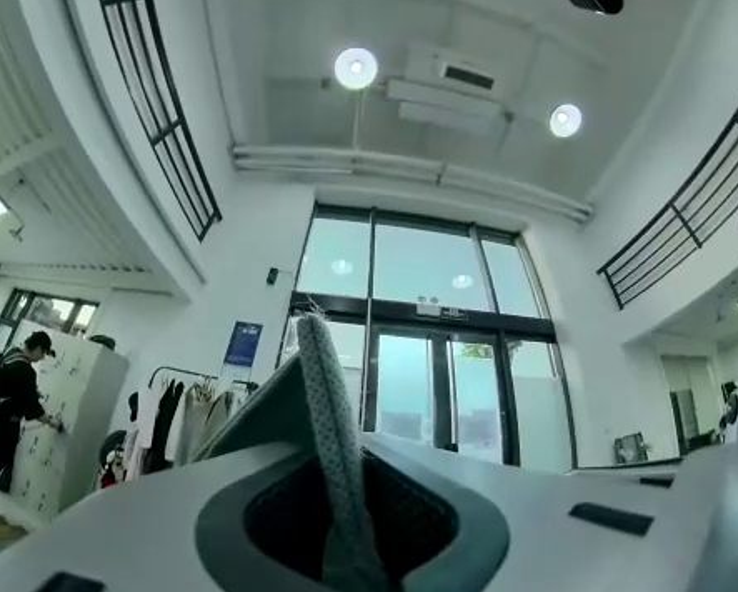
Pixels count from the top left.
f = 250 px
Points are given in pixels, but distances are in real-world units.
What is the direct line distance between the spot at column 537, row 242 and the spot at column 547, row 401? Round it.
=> 2.3 m
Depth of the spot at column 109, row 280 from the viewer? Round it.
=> 2.2 m
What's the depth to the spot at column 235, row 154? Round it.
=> 3.2 m
